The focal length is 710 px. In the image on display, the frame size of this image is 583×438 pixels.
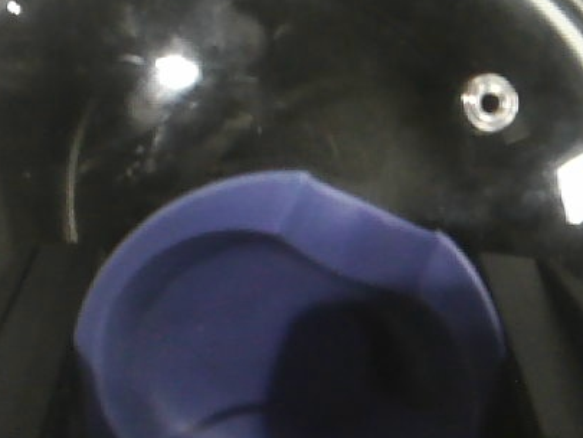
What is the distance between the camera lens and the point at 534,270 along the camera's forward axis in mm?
106

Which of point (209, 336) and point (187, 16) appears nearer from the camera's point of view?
point (209, 336)

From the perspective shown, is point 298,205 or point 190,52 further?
point 190,52

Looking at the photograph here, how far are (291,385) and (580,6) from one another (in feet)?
0.487

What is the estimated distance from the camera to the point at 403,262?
0.088 m

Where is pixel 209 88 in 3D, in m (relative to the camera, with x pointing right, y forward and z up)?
(-0.022, 0.191, 0.036)

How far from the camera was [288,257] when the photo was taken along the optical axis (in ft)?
0.289

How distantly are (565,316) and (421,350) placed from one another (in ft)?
0.070

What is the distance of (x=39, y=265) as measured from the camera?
10.1cm

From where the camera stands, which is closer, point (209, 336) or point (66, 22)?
point (209, 336)

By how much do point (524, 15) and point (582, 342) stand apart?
12.5 cm

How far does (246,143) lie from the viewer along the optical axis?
19.4 cm

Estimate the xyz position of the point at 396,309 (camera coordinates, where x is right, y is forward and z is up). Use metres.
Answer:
(0.013, 0.089, -0.011)

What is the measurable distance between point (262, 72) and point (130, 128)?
0.039 m

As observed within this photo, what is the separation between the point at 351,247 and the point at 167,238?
23 millimetres

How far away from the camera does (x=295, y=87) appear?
0.192 meters

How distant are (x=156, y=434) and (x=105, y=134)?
0.392ft

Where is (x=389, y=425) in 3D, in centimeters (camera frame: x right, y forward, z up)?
(1.2, 9.1, -2.5)

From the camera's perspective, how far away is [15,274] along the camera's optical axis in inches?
3.90

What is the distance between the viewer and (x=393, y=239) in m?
0.089

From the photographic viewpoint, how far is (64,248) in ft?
0.346
